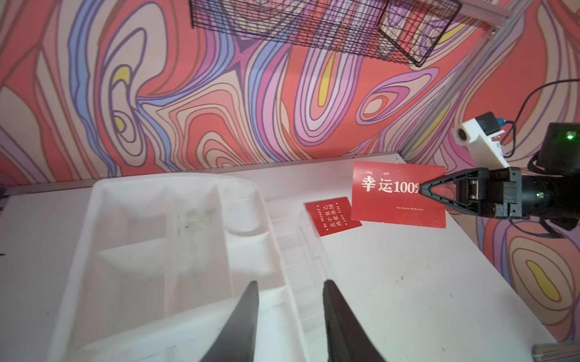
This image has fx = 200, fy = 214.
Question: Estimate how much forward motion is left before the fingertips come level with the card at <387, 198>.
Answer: 225 millimetres

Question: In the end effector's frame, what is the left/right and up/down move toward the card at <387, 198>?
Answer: 161 millimetres to the right, 93 millimetres down

